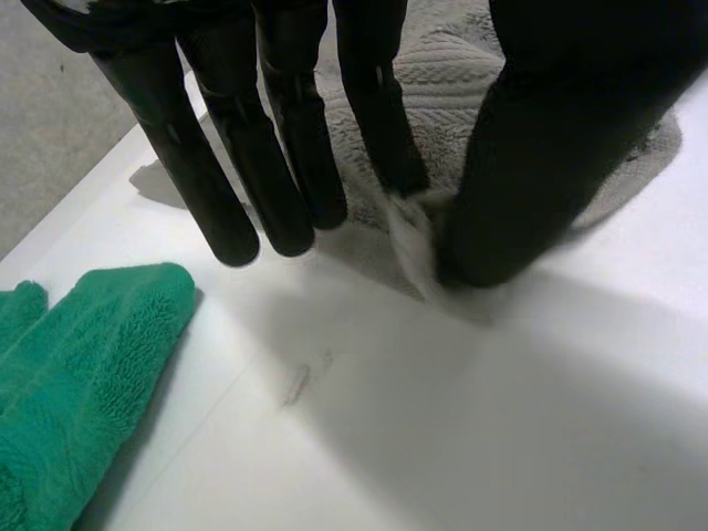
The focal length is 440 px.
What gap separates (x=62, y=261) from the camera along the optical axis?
388 mm

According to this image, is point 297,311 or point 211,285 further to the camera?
point 211,285

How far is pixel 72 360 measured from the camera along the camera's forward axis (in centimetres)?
19.8

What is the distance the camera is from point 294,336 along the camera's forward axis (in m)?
0.164

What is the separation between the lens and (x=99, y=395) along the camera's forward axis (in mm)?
165

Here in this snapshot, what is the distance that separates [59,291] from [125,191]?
0.115 meters

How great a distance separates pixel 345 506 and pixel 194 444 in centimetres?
7.0

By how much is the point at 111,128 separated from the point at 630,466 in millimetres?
670

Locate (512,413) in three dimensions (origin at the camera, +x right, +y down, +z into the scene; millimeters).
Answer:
(40, 36, 109)

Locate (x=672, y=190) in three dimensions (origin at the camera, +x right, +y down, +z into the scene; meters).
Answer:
(0.092, -0.023, 0.125)

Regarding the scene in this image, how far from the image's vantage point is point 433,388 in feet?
0.402

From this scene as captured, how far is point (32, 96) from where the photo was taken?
20.71 inches

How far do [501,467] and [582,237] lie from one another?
0.232 feet

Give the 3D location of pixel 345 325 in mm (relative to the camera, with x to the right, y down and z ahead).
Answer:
(-3, 20, 154)

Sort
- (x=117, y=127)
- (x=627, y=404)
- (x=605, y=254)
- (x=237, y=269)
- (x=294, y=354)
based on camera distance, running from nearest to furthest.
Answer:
1. (x=627, y=404)
2. (x=605, y=254)
3. (x=294, y=354)
4. (x=237, y=269)
5. (x=117, y=127)

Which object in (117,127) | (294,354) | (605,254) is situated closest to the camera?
(605,254)

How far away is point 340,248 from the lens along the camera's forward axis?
181 mm

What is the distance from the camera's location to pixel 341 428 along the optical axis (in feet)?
0.425

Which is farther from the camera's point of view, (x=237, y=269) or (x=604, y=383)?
(x=237, y=269)

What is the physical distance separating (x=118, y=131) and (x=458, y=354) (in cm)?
62.2

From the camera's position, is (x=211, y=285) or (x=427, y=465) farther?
(x=211, y=285)

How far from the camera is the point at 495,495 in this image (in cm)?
10.0

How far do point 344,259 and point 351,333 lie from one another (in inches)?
1.44
